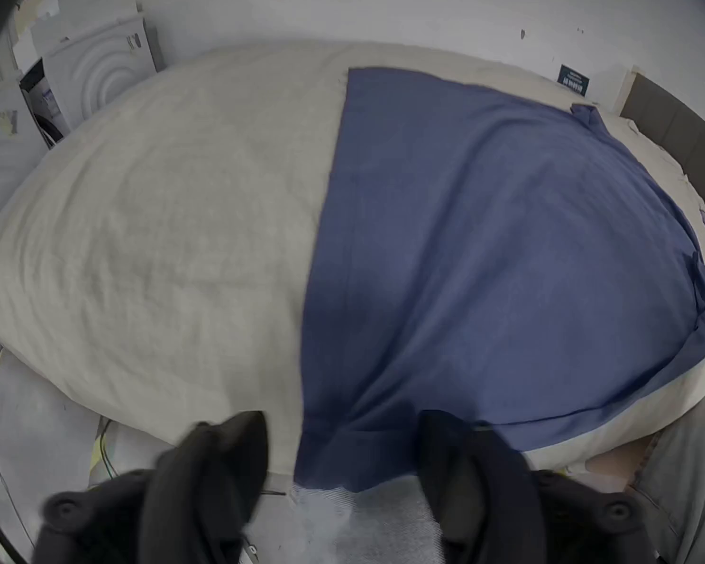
The point at <187, 314> is at a depth of 13cm.
The z-distance from the camera to the point at <200, 370> is 12cm.
In camera coordinates, the point at <458, 297> has a depth of 14cm.
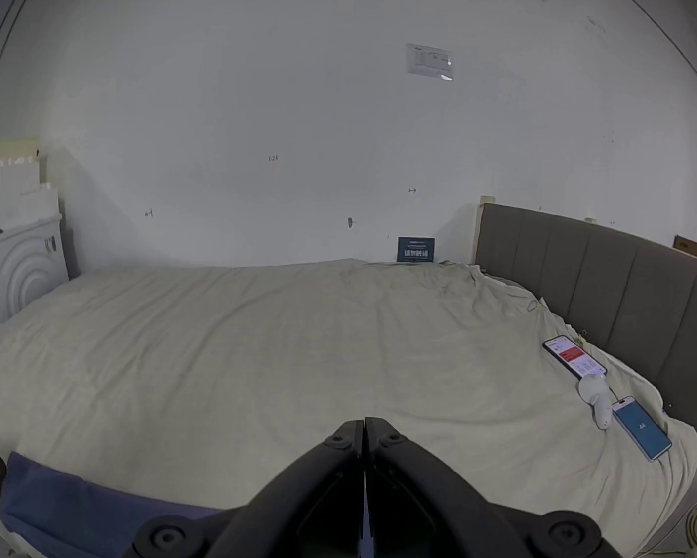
The point at <166, 456> is at a depth of 29cm.
The z-distance from the camera to the point at <224, 374> is 47cm.
In camera coordinates, the point at <540, 205> has a depth of 124cm.
